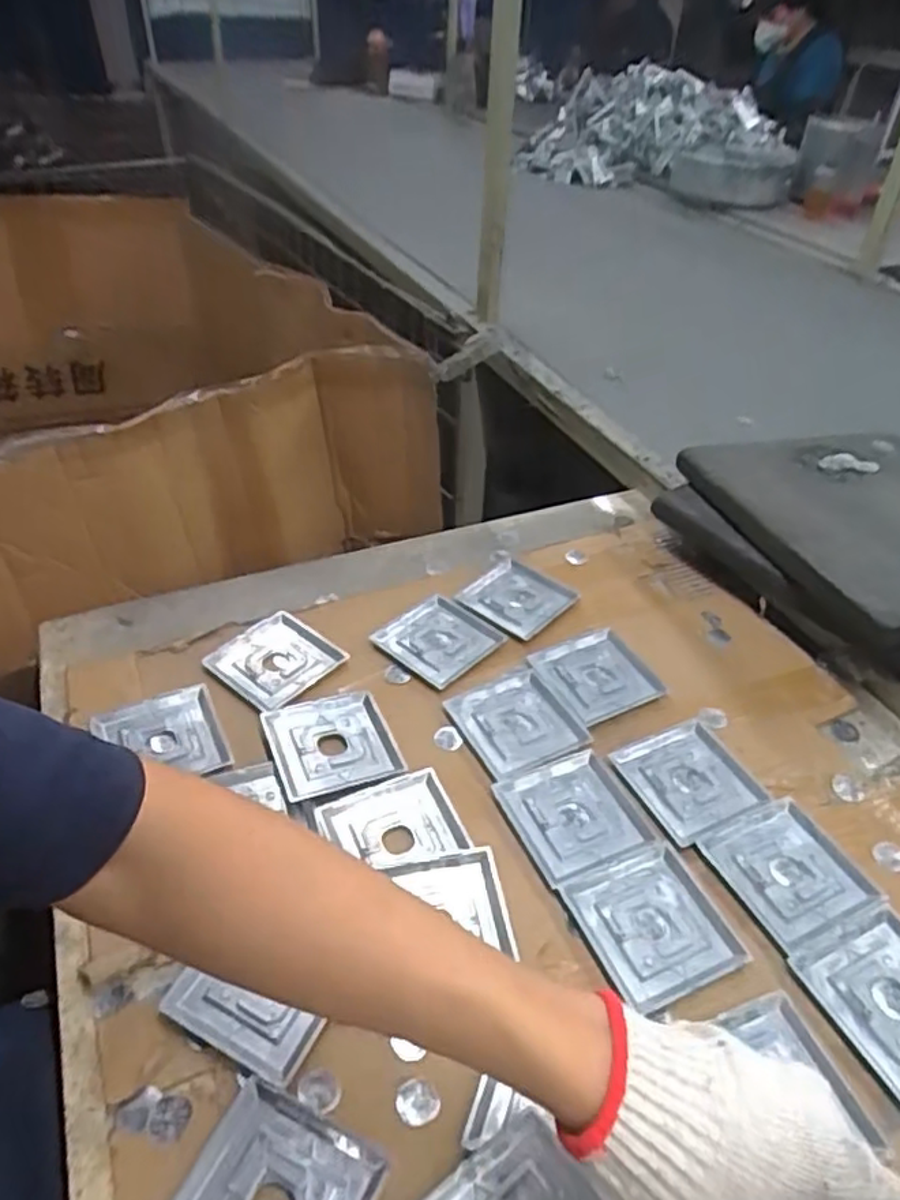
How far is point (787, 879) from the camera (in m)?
0.53
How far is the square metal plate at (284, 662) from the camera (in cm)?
66.6
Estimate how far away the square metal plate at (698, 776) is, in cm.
58.6
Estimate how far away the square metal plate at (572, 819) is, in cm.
55.6
